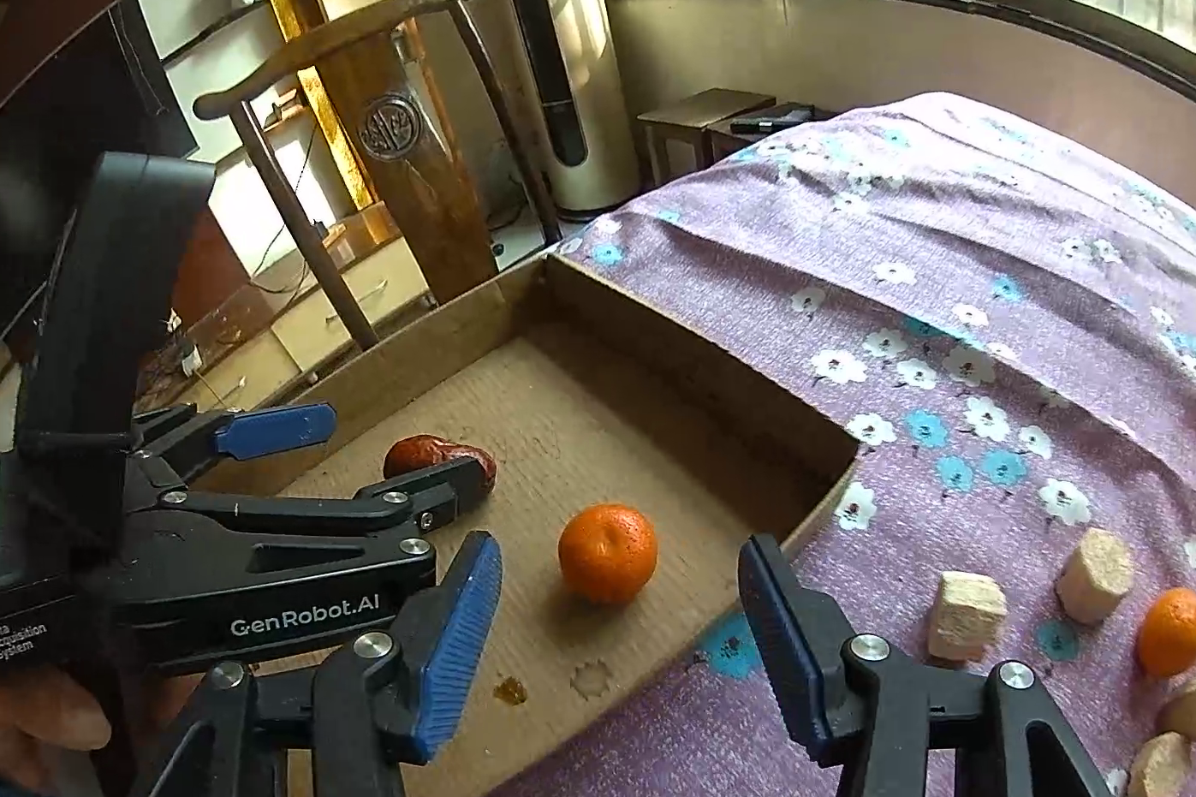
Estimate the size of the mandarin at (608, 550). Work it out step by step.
Real size ≈ 3.6 cm
Edge pixels: (608, 503), (608, 606)
Size in the image = 606 − 503 = 103 px
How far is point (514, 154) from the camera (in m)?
0.778
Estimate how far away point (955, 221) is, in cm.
30.3
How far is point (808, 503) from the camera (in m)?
0.192
